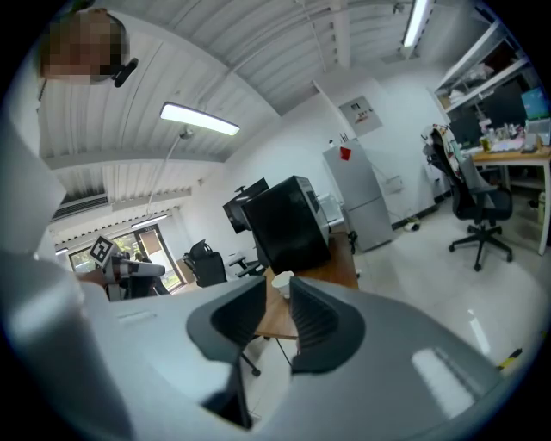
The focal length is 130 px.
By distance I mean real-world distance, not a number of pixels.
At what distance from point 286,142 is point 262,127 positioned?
751mm

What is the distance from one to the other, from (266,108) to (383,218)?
249.7 centimetres

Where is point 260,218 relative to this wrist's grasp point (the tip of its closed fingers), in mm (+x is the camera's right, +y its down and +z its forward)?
(-84, -43, 611)

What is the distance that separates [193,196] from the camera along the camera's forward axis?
12.486 ft

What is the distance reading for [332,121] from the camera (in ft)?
5.843

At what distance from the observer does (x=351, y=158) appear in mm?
1425

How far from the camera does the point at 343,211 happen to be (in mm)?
1673

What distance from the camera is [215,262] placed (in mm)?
1001

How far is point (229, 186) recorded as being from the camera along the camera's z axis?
9.903ft

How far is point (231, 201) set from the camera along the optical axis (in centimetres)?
258.2

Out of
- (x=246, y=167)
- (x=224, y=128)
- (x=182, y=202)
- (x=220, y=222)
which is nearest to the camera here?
(x=224, y=128)

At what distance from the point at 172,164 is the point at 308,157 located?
2.752 meters

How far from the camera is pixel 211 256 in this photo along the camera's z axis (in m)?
1.026

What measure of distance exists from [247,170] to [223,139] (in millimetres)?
853

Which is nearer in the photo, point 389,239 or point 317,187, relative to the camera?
point 389,239

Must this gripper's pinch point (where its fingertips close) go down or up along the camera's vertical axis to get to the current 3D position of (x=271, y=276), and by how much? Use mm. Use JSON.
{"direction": "down", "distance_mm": 333}

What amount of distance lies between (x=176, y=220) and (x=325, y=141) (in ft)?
17.768

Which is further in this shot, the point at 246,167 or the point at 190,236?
the point at 190,236

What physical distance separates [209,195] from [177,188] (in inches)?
42.88

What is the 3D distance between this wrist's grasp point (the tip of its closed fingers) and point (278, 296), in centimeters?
55.8

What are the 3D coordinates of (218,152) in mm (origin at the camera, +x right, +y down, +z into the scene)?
(-1379, -1525, 2730)

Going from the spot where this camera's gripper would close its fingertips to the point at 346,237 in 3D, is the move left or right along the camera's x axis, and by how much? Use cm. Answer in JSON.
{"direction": "right", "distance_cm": 48.1}

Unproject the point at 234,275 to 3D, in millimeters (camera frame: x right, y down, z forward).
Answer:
(-1074, 1497, 3062)

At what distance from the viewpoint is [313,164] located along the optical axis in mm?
2100

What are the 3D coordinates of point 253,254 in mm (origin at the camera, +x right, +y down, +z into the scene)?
(-576, 944, 3128)

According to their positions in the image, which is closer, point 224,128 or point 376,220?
point 376,220

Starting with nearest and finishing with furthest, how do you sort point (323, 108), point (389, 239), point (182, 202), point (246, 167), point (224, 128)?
point (389, 239) → point (224, 128) → point (323, 108) → point (246, 167) → point (182, 202)
